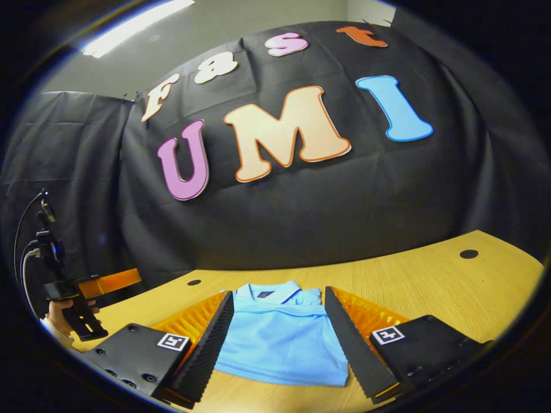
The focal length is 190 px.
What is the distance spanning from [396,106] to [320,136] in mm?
292

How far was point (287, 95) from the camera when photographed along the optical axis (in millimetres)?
517

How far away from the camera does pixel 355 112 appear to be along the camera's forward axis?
45.9 cm

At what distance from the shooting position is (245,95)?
1.828 feet

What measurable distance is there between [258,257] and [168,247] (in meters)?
0.408

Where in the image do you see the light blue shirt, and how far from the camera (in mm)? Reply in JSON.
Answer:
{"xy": [283, 341], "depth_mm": 221}

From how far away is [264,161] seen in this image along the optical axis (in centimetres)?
54.5

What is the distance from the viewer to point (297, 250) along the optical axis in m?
0.553

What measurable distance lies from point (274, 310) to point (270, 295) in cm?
7.3

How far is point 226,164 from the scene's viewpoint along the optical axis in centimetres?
58.3

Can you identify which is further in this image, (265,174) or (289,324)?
(265,174)

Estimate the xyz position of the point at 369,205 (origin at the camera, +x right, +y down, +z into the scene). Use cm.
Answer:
(26.2, -0.3, 47.2)

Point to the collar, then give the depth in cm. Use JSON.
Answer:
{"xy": [265, 292], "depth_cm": 42.0}

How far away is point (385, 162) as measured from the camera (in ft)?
1.460

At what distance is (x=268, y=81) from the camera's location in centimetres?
53.4

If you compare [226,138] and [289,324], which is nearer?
[289,324]

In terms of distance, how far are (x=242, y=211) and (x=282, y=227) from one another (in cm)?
14.1

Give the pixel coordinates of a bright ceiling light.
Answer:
[137,23]

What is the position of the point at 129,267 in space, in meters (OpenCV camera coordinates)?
(-0.792, 0.361, 0.722)
